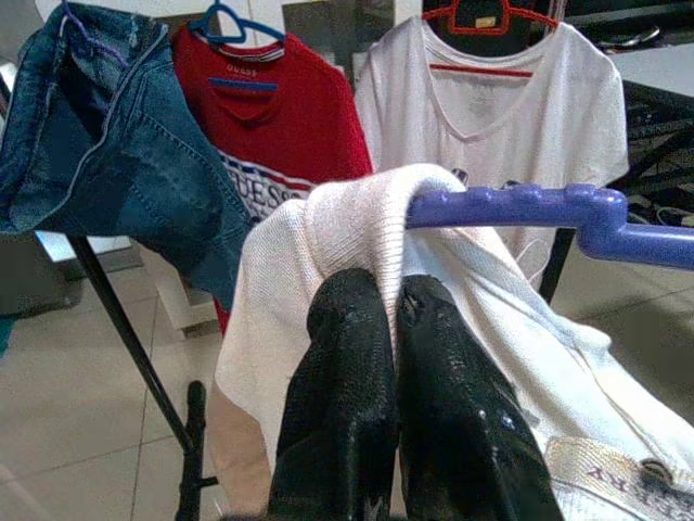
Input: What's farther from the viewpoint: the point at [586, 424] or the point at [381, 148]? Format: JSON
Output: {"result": "point at [381, 148]"}
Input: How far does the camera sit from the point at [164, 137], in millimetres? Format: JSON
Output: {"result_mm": 493}
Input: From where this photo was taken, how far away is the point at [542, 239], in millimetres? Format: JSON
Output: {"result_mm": 698}
